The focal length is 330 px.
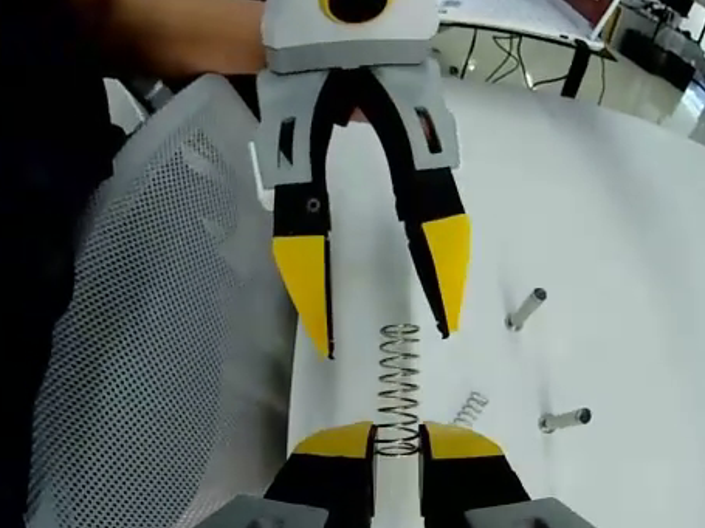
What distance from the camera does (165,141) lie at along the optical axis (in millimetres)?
194

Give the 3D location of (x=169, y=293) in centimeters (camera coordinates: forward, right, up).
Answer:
(20.0, -12.6, -1.8)

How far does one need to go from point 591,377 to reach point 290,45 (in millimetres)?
320

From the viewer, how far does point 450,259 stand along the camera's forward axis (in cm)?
12.7

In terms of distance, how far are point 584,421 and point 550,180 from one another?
0.30 meters

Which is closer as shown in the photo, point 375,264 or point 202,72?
point 202,72

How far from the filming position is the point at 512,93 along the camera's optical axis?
0.45 metres

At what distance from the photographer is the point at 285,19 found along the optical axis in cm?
10.1

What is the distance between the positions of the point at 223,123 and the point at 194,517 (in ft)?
0.98

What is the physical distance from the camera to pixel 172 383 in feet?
0.61

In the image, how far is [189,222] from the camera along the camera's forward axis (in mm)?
219

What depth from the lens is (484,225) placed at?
12.28 inches

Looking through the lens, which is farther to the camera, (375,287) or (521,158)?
(521,158)

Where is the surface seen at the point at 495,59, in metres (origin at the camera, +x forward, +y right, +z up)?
(2.095, 1.096, 1.685)

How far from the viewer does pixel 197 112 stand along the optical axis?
21.5cm

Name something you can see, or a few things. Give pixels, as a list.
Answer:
- mesh chair (149, 305)
- spring (400, 375)

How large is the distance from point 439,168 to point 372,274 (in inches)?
6.67

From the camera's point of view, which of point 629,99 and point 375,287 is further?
point 629,99
